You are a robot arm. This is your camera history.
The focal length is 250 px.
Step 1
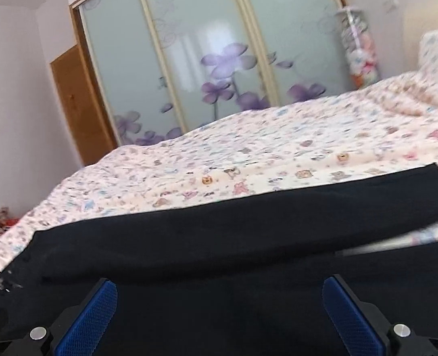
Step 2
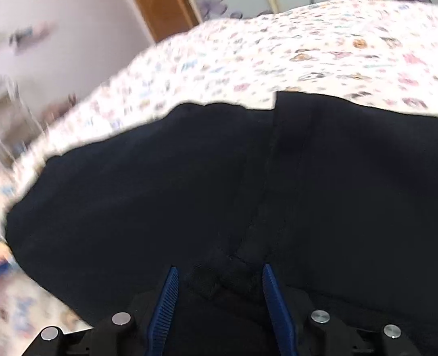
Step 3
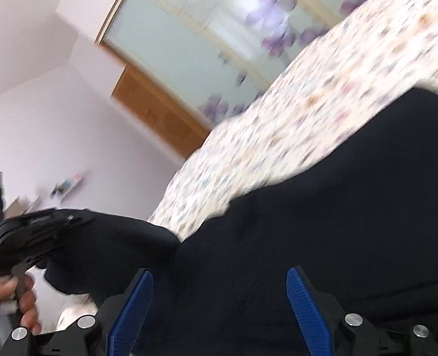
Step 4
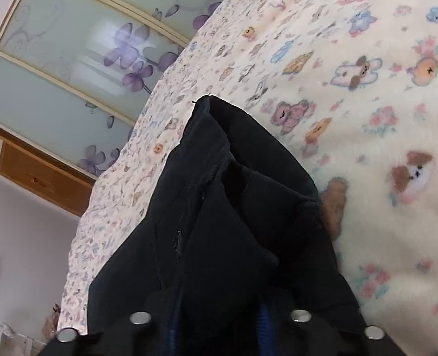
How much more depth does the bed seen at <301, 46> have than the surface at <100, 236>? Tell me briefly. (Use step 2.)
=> About 9.3 inches.
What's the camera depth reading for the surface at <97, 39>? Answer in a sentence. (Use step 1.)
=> It's about 80.6 inches away.
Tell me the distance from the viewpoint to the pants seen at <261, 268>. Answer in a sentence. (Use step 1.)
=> The depth is 9.9 inches.
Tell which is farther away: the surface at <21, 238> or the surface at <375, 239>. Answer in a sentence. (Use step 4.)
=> The surface at <21, 238>, it's more distant.
